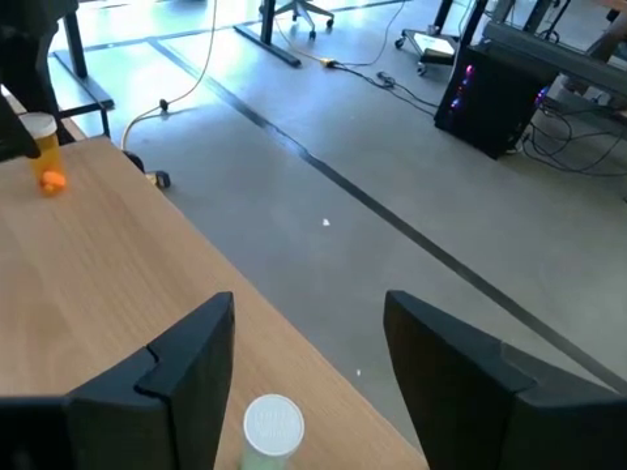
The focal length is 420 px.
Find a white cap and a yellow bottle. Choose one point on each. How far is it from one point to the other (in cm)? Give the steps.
White cap: at (274, 424), depth ~ 17.9 cm
Yellow bottle: at (39, 123), depth ~ 32.1 cm
Difference across the image ~ 24.5 cm
Depth difference = 32.1 - 17.9 = 14.2 cm
Straight-line distance = sqrt(difference across the image**2 + depth difference**2) = sqrt(24.5**2 + 14.2**2) = 28.3 cm
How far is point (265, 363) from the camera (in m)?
0.265
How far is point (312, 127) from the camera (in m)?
2.446
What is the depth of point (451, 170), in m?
2.312
